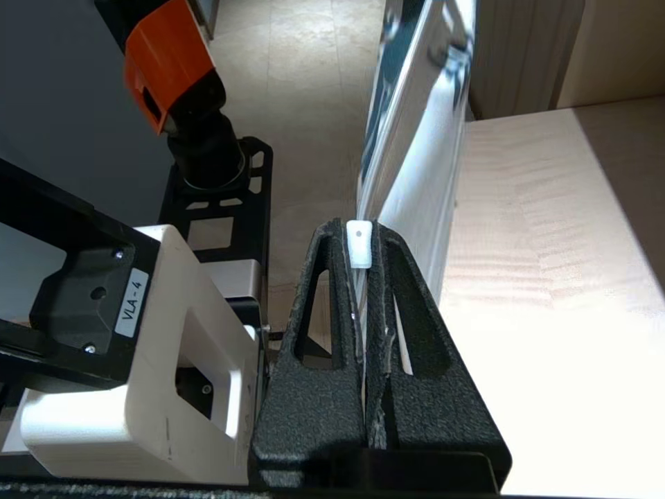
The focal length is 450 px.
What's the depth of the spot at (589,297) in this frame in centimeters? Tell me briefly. The spot at (589,297) sits about 34.5 centimetres away.
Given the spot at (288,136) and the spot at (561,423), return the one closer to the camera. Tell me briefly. The spot at (561,423) is nearer the lens.
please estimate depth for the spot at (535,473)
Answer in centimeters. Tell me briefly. Close to 28.5 centimetres.
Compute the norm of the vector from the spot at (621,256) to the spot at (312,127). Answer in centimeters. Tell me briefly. Roughly 138.7 centimetres.
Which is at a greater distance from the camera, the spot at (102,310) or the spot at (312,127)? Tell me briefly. The more distant is the spot at (312,127).
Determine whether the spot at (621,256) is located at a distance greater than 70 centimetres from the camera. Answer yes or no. No
